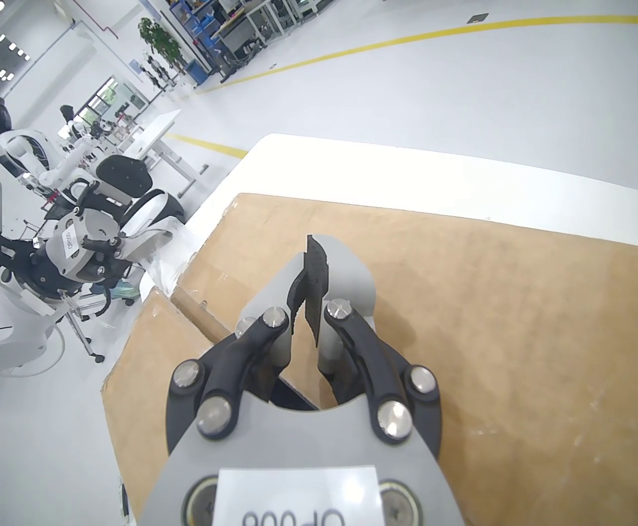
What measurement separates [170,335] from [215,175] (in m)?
2.32

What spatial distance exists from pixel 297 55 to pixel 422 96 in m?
2.34

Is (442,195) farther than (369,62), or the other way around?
(369,62)

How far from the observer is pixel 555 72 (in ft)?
3.26

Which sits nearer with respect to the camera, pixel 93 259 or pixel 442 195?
pixel 93 259

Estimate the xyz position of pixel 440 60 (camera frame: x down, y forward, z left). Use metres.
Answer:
(-1.265, 1.463, -0.832)

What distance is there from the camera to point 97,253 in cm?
22.5

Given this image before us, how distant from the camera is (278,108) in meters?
2.32

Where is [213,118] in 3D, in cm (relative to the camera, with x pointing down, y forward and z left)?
(-188.6, 325.2, 137.8)

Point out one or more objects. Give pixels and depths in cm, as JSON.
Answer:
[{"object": "box", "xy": [473, 309], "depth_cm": 9.7}]

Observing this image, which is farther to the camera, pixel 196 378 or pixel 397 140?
pixel 397 140

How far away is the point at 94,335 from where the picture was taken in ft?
6.23

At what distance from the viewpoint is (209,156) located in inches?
101.62

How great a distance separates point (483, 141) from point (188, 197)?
7.614 ft

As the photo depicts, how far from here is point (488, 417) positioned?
7.8cm

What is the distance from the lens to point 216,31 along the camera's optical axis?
12.650 feet

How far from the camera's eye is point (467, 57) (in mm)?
1344

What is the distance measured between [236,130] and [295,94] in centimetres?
76.3
